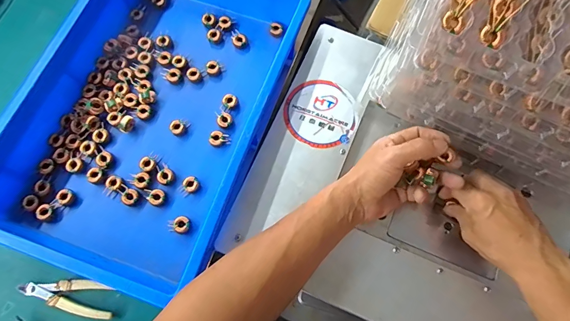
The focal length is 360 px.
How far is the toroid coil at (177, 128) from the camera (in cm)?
50.1
